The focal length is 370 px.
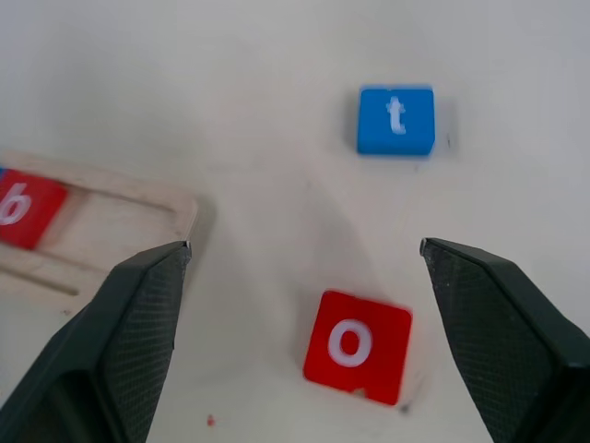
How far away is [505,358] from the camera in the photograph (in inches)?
2.67

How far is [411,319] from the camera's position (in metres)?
0.13

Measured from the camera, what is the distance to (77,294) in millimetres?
159

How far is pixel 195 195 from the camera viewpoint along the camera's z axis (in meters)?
0.17

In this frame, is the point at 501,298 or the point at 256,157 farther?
the point at 256,157

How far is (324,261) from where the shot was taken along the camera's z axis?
0.15 m

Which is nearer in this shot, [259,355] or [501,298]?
[501,298]

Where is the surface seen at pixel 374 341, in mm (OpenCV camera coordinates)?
(30, 42, 126)

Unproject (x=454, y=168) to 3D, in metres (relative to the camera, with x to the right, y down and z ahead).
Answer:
(0.069, -0.022, 0.153)

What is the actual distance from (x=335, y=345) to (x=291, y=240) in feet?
0.15

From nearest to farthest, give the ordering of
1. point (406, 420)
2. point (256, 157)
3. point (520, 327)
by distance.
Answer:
1. point (520, 327)
2. point (406, 420)
3. point (256, 157)

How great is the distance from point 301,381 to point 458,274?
0.252ft

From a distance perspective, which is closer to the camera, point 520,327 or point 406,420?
point 520,327

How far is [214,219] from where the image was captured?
6.54 inches

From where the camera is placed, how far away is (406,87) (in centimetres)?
16.3

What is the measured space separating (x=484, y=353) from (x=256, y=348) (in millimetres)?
88

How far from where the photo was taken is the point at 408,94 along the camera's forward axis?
0.529ft

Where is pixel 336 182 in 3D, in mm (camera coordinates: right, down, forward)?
(21, -17, 161)

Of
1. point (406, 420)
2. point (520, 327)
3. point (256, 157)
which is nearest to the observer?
point (520, 327)

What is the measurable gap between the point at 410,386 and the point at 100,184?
0.16 metres

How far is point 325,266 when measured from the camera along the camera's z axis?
14.8 cm

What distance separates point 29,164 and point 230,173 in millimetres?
110

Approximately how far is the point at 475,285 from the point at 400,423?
0.234ft
